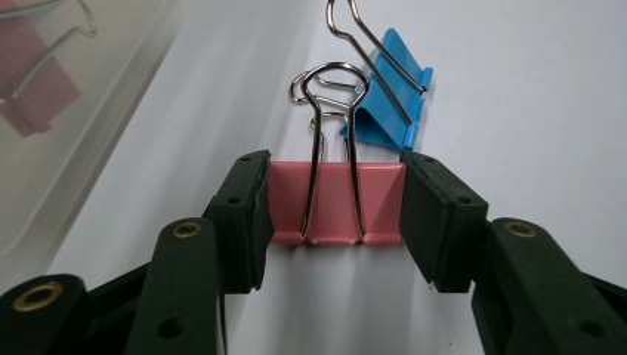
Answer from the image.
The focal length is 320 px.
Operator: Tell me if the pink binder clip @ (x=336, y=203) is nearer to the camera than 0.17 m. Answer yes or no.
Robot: yes
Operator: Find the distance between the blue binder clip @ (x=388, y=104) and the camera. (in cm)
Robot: 11.5 cm
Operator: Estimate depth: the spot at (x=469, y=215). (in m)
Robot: 0.067 m
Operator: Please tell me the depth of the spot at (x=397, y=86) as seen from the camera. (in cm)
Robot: 11.9 cm
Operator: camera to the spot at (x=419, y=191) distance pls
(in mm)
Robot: 80 mm
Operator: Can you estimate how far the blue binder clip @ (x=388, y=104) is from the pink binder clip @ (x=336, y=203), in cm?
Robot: 4.6 cm
